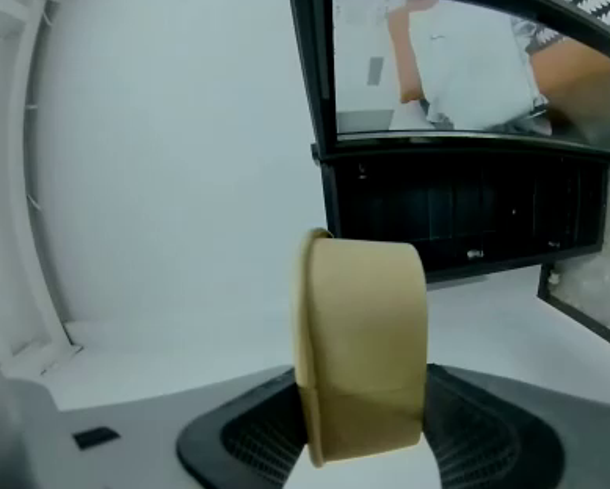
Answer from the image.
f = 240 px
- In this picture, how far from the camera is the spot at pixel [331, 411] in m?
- 0.081 meters from the camera.
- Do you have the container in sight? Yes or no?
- Yes
